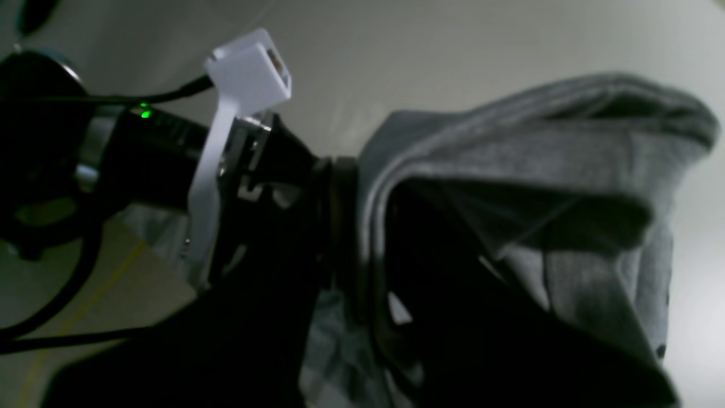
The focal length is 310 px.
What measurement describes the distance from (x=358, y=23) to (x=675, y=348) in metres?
0.358

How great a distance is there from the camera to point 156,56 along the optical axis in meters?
0.299

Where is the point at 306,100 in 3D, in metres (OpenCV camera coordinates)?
(-0.051, -0.093, 0.279)

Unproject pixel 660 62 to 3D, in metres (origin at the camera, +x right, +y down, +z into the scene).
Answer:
(0.256, -0.122, 0.263)

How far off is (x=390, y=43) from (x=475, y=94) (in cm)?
9.2

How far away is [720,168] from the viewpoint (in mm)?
234

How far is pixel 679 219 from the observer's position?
0.745 feet

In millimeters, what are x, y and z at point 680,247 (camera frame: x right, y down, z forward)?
(230, 32, 222)

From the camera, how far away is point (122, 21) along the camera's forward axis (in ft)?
1.030

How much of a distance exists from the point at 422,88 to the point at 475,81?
46 millimetres

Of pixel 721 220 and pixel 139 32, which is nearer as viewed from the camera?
pixel 721 220

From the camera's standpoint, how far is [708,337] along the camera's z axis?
206 millimetres

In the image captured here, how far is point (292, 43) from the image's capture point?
29.6 cm

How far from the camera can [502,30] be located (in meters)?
0.283

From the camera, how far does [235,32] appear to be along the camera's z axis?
0.301 meters

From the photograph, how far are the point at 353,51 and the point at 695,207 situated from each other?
0.302m

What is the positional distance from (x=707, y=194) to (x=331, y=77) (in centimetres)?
31.4

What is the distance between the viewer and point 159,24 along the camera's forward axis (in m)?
0.309

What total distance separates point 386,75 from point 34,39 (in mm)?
371
